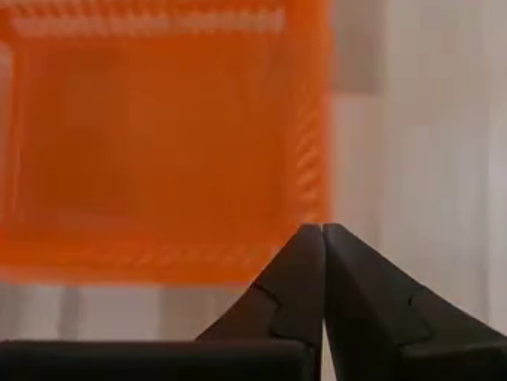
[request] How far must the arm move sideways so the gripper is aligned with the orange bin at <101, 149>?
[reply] left 8.6 centimeters
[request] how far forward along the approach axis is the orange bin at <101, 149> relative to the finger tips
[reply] 10.4 centimeters
